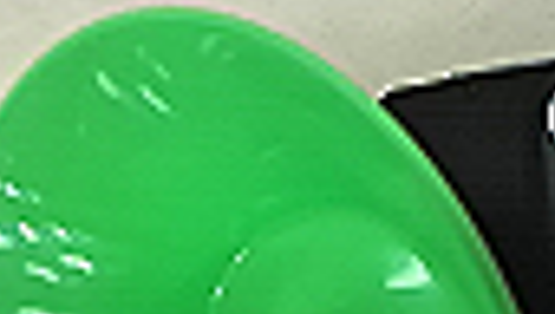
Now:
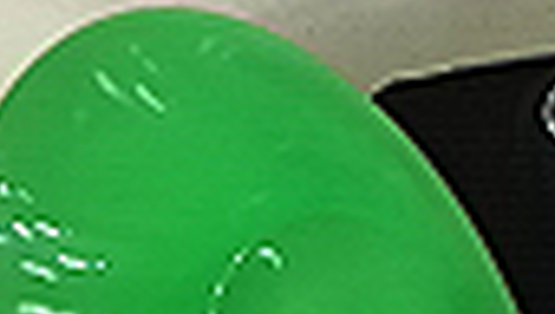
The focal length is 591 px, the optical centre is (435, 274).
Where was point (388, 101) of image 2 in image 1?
[395, 106]
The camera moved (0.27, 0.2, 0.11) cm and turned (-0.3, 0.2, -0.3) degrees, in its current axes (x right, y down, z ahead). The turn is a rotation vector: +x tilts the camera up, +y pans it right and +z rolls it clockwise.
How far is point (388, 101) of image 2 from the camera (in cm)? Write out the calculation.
Match in image 1: (395, 106)
Lens distortion: small
Corrected for the turn = (395, 106) rotated by (0.3, -0.2, 0.3) degrees = (394, 102)
Disparity in x = 394 − 388 = 6 px, too small to triangulate
Depth ≈ 48.8 cm
